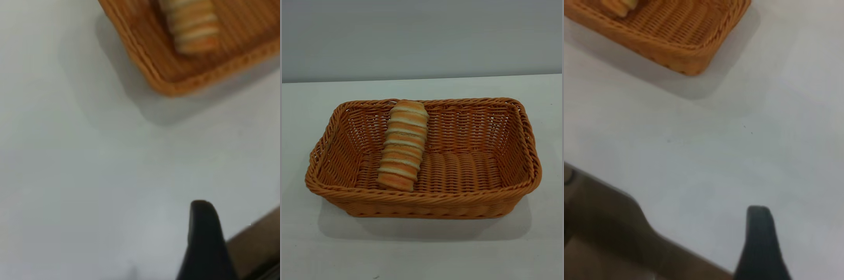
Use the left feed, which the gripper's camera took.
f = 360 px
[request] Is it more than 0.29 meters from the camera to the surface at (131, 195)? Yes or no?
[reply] Yes
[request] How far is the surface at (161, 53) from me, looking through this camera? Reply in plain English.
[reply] That's 0.515 meters.
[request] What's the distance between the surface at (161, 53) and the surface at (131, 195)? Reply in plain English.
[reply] Estimated: 0.206 meters.
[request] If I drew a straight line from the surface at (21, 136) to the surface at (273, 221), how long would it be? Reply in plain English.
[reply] Around 1.145 meters.
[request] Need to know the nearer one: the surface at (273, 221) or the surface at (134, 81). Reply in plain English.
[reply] The surface at (134, 81) is nearer.
